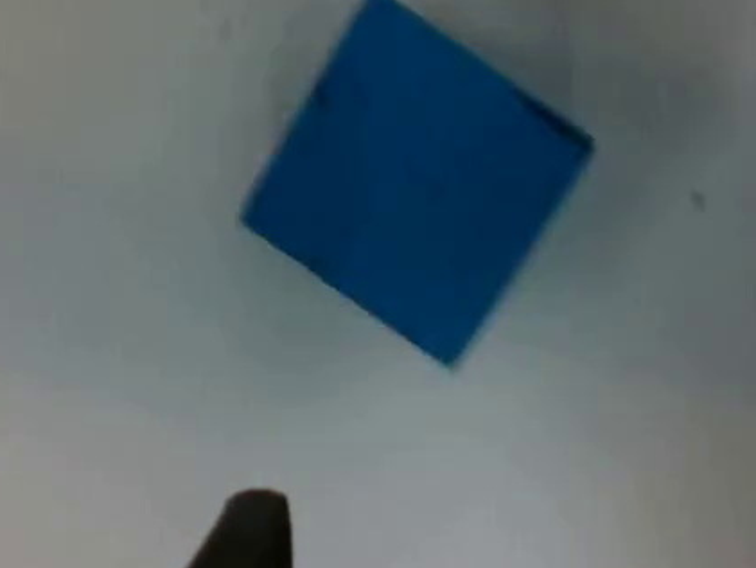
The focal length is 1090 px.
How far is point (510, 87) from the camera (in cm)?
20.7
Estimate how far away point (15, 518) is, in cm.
27.4
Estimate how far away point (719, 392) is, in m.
0.249
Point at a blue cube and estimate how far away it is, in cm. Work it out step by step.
Location: (415, 177)
Opposite edges: (336, 289), (489, 65)
Apparent size = sqrt((489 - 336)^2 + (289 - 65)^2) = 271 px
Real size: about 5.3 cm
Distance from the camera = focal length * real size / apparent size = 1090 * 5.3 / 271 = 21.3 cm
